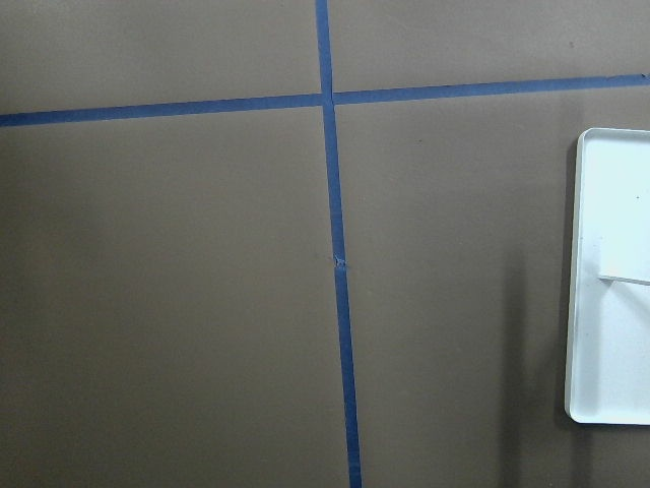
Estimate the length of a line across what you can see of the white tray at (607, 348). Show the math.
True size ≈ 24.3 cm
Edge pixels: (607, 129), (607, 422)
Size in pixels = 422 - 129 = 293 px
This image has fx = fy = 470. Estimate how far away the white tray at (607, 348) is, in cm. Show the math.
Distance from the camera = focal length · true size / size in pixels = 470 · 24.3 / 293 = 39.0 cm
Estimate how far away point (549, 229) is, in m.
0.391
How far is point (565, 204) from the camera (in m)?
0.391
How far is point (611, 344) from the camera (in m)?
0.391
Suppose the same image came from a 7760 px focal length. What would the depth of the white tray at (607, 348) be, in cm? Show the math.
Distance from the camera = focal length · true size / size in pixels = 7760 · 24.3 / 293 = 643.6 cm
